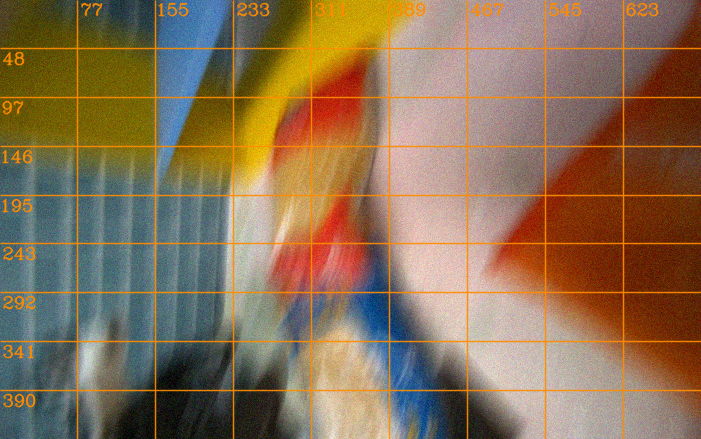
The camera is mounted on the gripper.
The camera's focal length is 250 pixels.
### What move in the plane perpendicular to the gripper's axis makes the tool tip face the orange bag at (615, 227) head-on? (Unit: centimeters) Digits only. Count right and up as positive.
(11.6, 3.9)

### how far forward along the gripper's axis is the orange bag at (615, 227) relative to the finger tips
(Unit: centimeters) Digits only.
3.5

